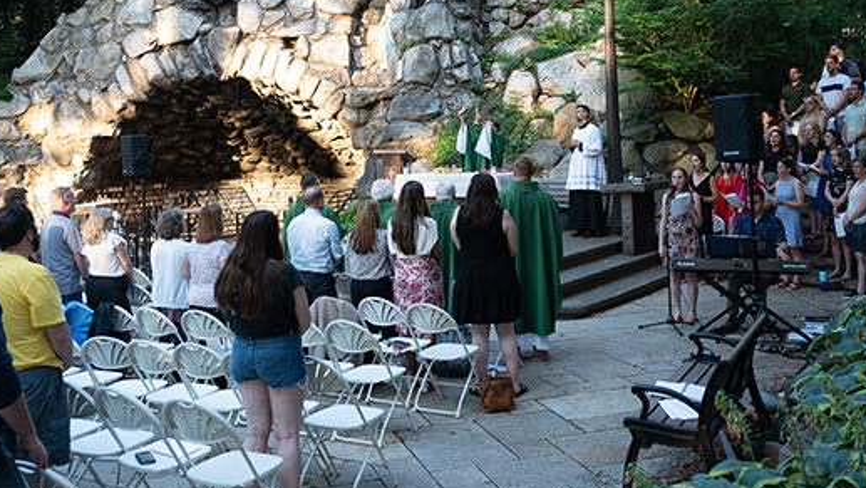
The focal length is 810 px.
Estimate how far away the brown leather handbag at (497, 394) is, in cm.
529.7
